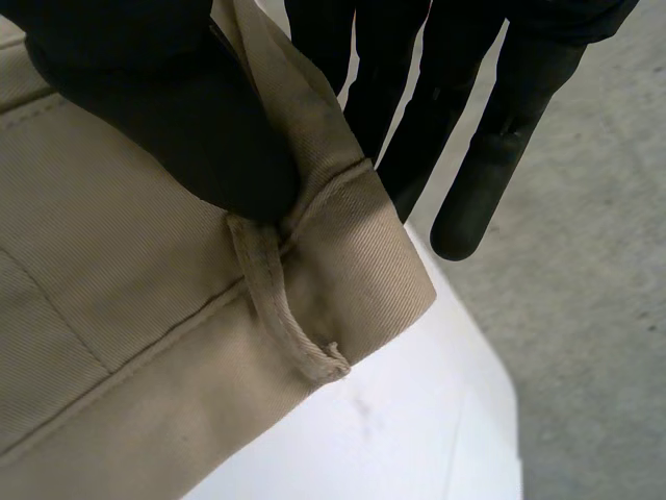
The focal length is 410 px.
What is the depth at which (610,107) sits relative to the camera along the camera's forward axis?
52.2 centimetres

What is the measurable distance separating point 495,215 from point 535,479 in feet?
1.537

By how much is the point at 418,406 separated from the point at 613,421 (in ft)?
1.452

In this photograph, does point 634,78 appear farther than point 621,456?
No

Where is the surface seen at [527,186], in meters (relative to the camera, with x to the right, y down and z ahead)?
(0.283, -0.085, 0.585)

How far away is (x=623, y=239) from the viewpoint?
555 mm

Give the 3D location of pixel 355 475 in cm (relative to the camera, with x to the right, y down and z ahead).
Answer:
(1.7, 15.4, 27.5)

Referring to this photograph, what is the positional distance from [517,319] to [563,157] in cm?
25.1

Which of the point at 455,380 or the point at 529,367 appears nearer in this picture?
the point at 455,380

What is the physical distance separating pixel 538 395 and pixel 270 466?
0.580 meters

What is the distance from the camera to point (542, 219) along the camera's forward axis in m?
0.588

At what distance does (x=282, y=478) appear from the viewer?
231mm

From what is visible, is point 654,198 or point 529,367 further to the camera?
point 529,367

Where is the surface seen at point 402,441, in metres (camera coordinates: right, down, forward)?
(0.060, 0.160, 0.335)

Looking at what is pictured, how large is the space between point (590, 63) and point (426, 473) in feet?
1.719

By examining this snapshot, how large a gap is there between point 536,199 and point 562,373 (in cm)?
27.8

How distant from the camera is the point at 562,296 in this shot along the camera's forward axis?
60.5 cm

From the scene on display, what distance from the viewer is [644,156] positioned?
52.2 centimetres

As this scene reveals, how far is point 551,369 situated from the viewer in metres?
0.639

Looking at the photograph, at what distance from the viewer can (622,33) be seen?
1.631ft

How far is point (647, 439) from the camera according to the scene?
61.1 centimetres
